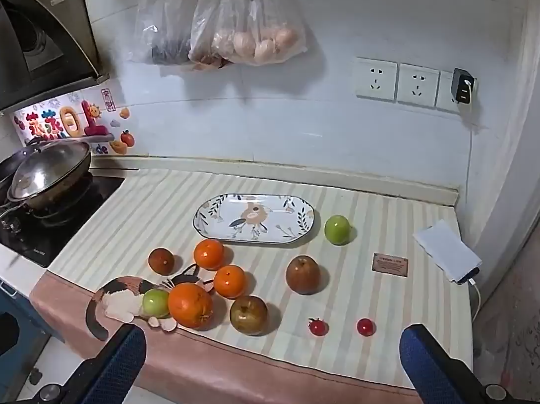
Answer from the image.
Q1. Which is further off, the patterned plate at pixel (x=231, y=216) or the green fruit at pixel (x=336, y=227)? Format: JSON
A1. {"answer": "patterned plate"}

Q2. In the real world, how long is the patterned plate at pixel (x=231, y=216)? Use inches. Format: JSON
A2. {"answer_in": 10.9}

Q3. Find the real distance, not the image one, between the patterned plate at pixel (x=231, y=216) and the green fruit at pixel (x=336, y=227). Use inches. Format: JSON
A3. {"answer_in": 10.0}

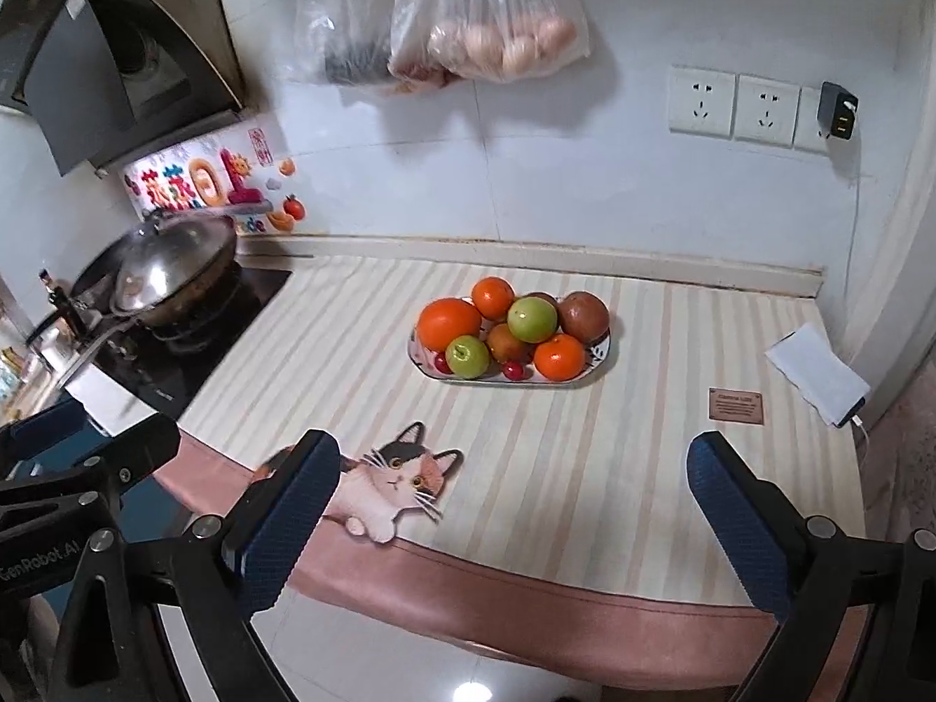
Q4. Find the real distance, not the image one, between the fruit plate at pixel (x=598, y=353) and the green fruit at pixel (x=532, y=318). Use inches. Format: JSON
A4. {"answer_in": 4.3}

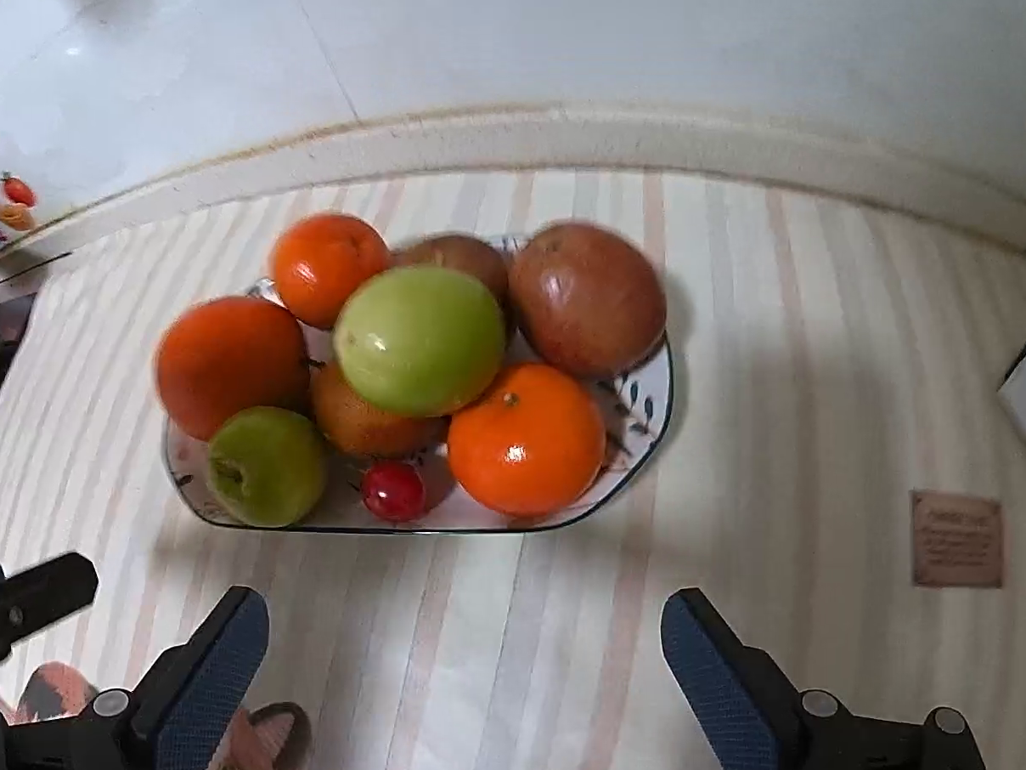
Q5. Find the real distance, not the image one, between the green fruit at pixel (x=421, y=332) and the fruit plate at pixel (x=638, y=402). Use inches. Format: JSON
A5. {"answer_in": 4.3}

